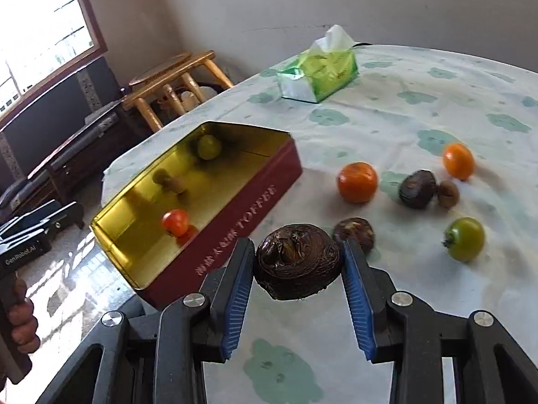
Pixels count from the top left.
Prompt: Give your best guess for how wide the dark brown wrinkled fruit at 297,260 is. Report lengths in cm.
Response: 3 cm

Prompt: closest to cam between the dark brown wrinkled fruit at 297,260 and the green tomato at 465,233?
Response: the dark brown wrinkled fruit

Prompt: The green tomato at 465,233 and the dark brown wrinkled fruit at 297,260: distance in cm?
Response: 15 cm

